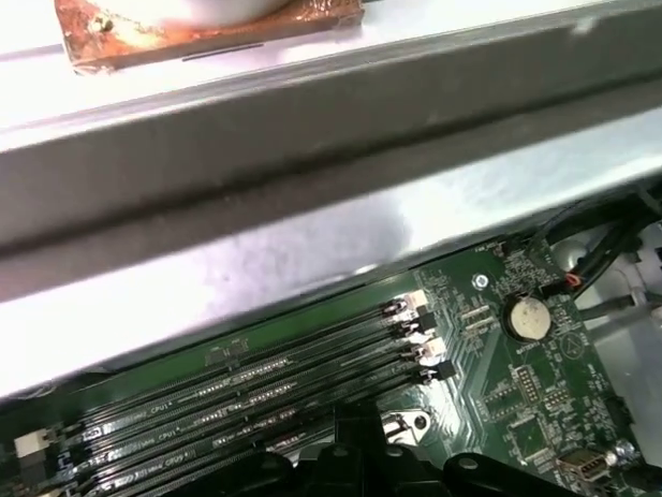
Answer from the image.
- farther target (the spot at <274, 471>, the coin battery @ <525, 317>): coin battery @ <525, 317>
- shallower of the spot at <488, 459> and the spot at <304, 40>: spot at <488, 459>
- the spot at <15, 53> depth (centimetres): 21.0
